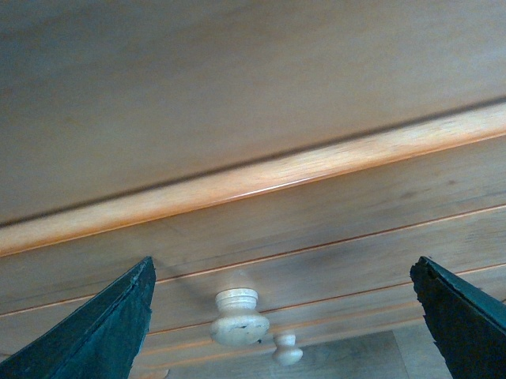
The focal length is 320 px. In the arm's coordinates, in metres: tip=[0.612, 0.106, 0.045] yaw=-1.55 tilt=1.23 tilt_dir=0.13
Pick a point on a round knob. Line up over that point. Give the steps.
Round knob: pixel (239, 327)
Spot straight below the gripper: (278, 263)
Error right in the picture ≈ -0.023 m
Error up in the picture ≈ -0.009 m
Picture right, in the arm's axes = (cos(yaw), sin(yaw)) = (cos(-1.55), sin(-1.55)) = (0.021, -1.000)
Picture up, in the arm's axes = (-sin(yaw), cos(yaw)) = (1.000, 0.021)
Move = error right * picture right + error up * picture up = -0.023 * (0.021, -1.000) + (-0.009) * (1.000, 0.021) = (-0.009, 0.023) m
New position = tip + move = (0.612, 0.106) + (-0.009, 0.023) = (0.603, 0.129) m
Length of the move = sqrt((-0.009)^2 + 0.023^2) = 0.025 m
Lined up to begin with (within 0.02 m)? 0.025 >= 0.02, so no
